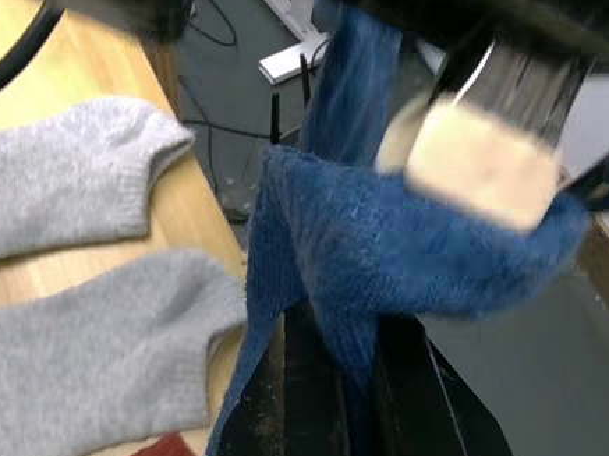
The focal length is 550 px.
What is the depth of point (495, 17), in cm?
6.8
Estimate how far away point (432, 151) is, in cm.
7.3
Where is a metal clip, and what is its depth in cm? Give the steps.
Location: (489, 127)
Edge pixels: (456, 205), (510, 44)
Apparent span = sqrt((510 - 456)**2 + (205 - 44)**2) = 170 px
Physical span ~ 2.2 cm
Depth = focal length * physical span / apparent span = 550 * 2.2 / 170 = 7.1 cm
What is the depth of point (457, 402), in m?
0.065
